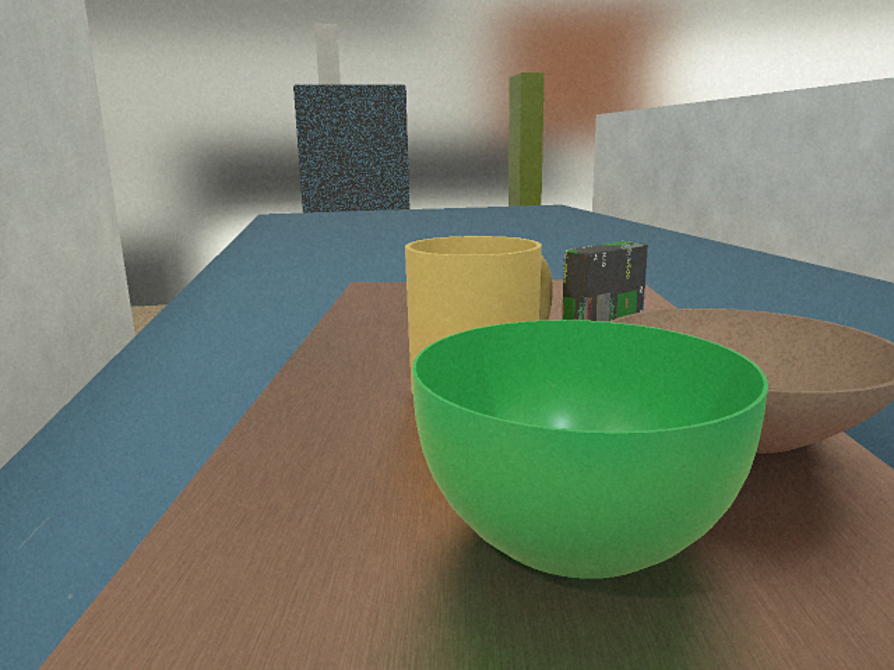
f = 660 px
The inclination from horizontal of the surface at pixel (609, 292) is 90°.
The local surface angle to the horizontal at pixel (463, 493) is 74°.
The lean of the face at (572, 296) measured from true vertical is 0°.
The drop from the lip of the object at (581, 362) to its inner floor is 0.052 meters.
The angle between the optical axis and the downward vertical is 74°.
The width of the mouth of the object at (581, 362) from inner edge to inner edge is 0.108 meters.
